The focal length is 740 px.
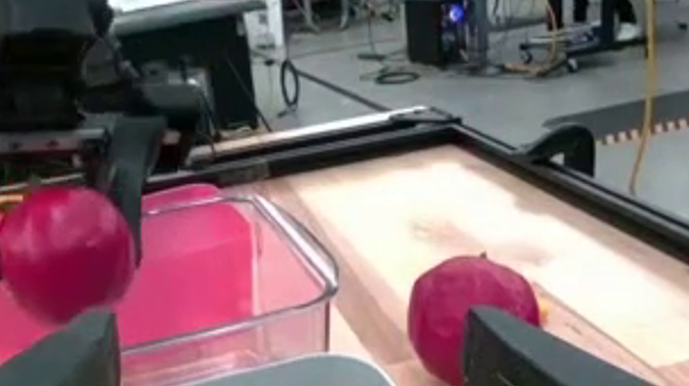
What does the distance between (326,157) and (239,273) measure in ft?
1.169

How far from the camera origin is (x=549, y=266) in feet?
1.745

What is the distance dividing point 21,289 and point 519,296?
0.242m

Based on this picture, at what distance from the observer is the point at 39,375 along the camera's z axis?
0.251 feet

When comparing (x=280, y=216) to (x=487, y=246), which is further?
(x=487, y=246)

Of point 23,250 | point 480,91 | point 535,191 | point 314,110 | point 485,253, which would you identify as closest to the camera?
point 23,250

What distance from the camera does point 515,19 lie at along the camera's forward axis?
5.095m

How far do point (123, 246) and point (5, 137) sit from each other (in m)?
0.093

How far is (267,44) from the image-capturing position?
488.1 centimetres

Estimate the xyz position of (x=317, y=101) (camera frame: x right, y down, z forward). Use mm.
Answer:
(-172, -520, 4252)

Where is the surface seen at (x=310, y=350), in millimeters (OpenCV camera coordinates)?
(-15, 66, 305)

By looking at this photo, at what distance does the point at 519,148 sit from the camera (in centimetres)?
71.9

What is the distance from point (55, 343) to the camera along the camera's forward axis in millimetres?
86

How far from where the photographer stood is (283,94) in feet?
13.387

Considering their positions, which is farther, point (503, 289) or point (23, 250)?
point (503, 289)

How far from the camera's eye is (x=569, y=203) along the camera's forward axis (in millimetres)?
637

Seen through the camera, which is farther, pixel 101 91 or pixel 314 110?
pixel 314 110

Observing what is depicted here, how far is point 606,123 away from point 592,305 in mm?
3458

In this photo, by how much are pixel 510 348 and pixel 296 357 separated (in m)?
0.203

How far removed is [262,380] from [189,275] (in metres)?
0.170

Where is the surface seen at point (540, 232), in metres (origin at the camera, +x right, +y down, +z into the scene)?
(0.144, 0.031, 0.587)

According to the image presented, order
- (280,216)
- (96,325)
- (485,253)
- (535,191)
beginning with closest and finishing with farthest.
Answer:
(96,325), (280,216), (485,253), (535,191)

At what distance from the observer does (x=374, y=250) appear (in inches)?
22.81
